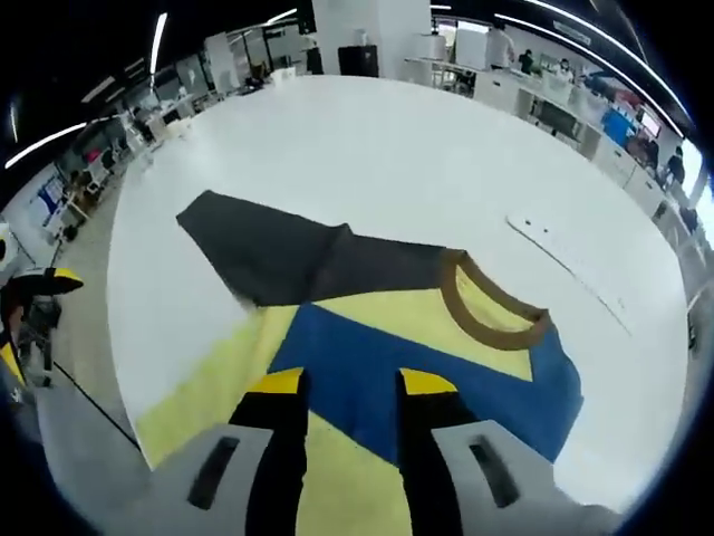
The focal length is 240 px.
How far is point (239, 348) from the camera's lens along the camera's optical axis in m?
0.21

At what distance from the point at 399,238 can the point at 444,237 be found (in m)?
0.06

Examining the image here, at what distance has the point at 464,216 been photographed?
283mm

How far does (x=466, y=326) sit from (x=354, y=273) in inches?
4.96

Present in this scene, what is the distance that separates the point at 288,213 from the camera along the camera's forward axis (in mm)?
310

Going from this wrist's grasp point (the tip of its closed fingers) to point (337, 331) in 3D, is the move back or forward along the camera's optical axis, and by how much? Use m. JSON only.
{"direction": "forward", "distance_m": 0.084}

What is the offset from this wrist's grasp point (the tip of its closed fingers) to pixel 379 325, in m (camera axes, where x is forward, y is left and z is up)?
(0.085, -0.014, 0.003)

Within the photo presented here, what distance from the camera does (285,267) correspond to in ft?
0.85

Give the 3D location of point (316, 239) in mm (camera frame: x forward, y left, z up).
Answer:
(277, 43, 35)

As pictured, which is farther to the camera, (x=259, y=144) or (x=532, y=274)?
(x=259, y=144)

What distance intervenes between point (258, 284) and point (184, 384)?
0.15 m

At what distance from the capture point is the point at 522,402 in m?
0.15

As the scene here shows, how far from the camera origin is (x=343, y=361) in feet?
0.64

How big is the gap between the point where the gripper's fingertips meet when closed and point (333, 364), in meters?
0.08

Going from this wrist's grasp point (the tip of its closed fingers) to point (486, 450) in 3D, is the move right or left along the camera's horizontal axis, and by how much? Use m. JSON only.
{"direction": "right", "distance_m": 0.029}

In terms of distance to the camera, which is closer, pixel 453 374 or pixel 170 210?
pixel 453 374

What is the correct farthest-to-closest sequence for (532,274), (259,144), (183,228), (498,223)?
(259,144) → (183,228) → (498,223) → (532,274)

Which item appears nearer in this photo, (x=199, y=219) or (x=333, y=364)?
(x=333, y=364)

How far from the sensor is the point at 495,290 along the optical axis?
21.5 cm

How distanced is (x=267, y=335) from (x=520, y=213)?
368 millimetres

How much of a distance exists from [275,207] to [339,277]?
164 mm

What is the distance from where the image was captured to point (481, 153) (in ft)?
1.22

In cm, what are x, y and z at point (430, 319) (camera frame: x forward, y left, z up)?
(21.0, -7.3, -4.8)

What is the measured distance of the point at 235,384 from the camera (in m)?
0.19

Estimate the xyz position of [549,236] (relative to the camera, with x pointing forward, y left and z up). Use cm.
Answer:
(25.1, -28.5, 4.7)

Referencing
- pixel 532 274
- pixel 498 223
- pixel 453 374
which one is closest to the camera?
pixel 453 374

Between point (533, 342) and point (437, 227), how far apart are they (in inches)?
6.96
